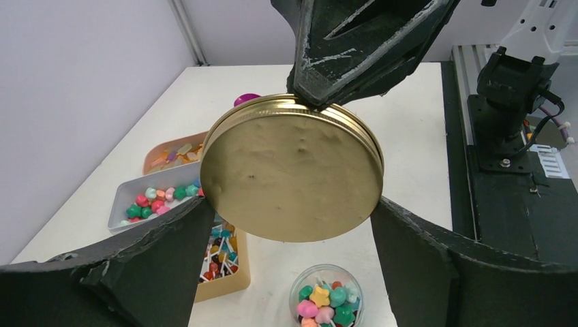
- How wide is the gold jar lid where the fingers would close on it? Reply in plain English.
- To fit around the gold jar lid, the fingers should spread 76 mm.
